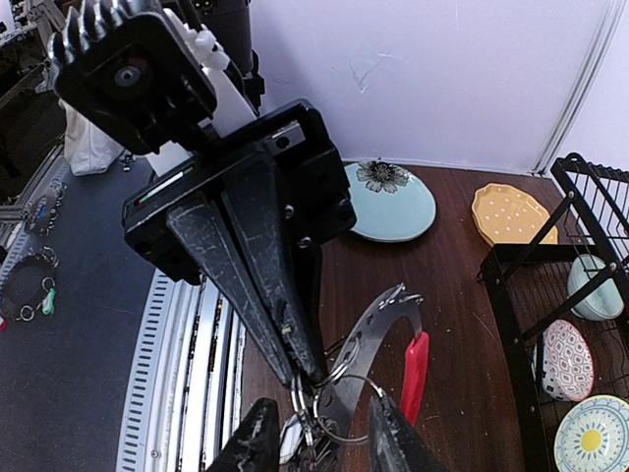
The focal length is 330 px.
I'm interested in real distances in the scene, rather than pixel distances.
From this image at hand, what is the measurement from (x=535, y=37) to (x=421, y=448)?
0.753 m

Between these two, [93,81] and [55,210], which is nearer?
[93,81]

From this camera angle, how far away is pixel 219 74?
0.110 m

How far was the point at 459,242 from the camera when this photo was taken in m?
0.550

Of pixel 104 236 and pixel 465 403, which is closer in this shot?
pixel 465 403

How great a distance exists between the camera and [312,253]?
0.147 metres

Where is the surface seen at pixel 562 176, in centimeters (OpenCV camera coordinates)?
(27.2, -6.3, 30.2)

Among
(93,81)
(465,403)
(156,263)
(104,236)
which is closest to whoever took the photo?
(93,81)

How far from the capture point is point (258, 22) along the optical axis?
51.0 cm

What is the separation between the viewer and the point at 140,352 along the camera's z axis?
15.49 inches

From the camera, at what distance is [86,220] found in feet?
1.740

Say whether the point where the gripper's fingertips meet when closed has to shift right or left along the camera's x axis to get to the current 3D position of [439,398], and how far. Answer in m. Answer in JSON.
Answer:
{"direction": "right", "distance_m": 0.155}

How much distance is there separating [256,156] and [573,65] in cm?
80.0

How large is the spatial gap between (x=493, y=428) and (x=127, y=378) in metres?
0.494

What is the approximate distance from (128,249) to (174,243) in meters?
0.448

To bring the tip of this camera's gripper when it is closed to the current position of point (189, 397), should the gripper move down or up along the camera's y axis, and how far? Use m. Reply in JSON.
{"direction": "down", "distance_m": 0.153}

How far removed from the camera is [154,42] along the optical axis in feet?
0.220

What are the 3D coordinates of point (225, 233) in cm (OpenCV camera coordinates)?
(-3.2, 0.0, 11.1)

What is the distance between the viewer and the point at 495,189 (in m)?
0.621

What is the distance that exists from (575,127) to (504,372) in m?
0.607

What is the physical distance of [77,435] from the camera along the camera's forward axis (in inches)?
11.96

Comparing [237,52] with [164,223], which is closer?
[164,223]

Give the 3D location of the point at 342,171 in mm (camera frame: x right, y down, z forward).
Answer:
(11, -29, 153)

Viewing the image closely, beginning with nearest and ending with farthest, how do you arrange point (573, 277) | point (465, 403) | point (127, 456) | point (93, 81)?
point (93, 81), point (127, 456), point (465, 403), point (573, 277)

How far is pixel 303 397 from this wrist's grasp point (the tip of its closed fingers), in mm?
8

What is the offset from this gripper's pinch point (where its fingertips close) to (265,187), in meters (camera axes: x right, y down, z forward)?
(-0.020, -0.071, 0.022)

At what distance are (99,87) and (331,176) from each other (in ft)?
0.347
